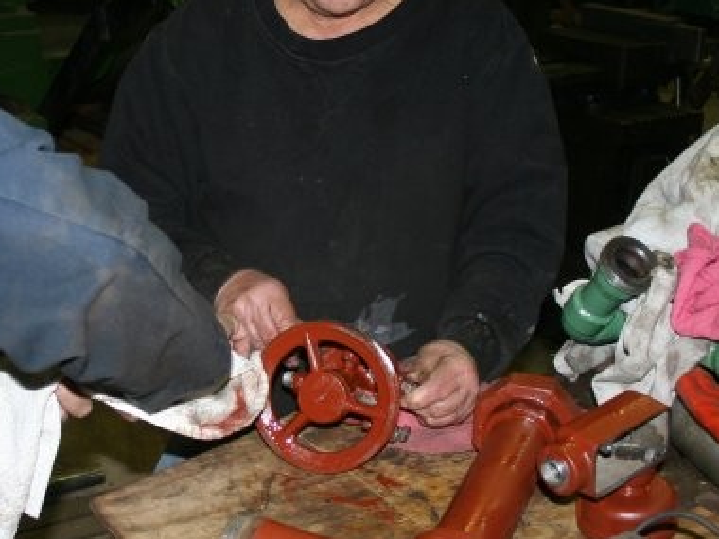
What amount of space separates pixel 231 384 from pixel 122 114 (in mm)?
610

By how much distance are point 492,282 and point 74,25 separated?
4408mm

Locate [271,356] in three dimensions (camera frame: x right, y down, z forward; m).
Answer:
(-0.11, 0.10, 1.24)

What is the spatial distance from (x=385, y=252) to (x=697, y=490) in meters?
0.52

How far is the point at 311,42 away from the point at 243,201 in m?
0.26

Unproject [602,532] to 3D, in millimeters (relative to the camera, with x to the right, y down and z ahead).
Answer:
(256, 281, 1186)

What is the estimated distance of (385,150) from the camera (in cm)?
153

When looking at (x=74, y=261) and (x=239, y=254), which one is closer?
(x=74, y=261)

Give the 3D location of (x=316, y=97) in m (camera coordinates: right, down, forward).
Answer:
(-0.06, -0.25, 1.53)

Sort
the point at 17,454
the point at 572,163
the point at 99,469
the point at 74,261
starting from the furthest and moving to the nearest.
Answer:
the point at 572,163 > the point at 99,469 > the point at 17,454 > the point at 74,261

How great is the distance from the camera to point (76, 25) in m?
5.38

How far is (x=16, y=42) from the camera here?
3052 millimetres

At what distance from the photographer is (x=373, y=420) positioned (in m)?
1.24

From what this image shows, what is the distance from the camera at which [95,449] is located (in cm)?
281

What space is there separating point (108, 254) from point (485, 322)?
0.75 m

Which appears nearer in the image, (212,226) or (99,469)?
(212,226)

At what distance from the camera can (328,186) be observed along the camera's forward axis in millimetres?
1539

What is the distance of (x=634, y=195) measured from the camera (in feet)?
10.6

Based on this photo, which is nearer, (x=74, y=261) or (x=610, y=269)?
(x=74, y=261)

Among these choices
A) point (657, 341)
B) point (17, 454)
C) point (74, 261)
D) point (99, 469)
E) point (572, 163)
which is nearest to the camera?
point (74, 261)

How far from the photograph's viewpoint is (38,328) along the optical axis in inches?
32.2

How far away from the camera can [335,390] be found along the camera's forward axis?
1.28 meters

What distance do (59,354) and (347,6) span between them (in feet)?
2.70
